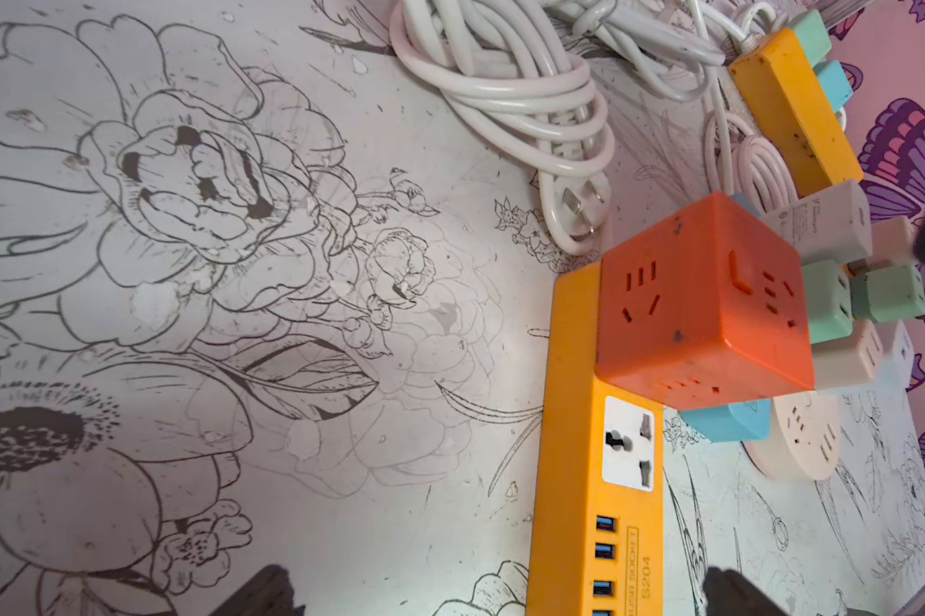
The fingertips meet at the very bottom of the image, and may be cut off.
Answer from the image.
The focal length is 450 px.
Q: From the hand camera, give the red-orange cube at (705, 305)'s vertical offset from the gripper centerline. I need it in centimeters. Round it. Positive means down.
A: -3
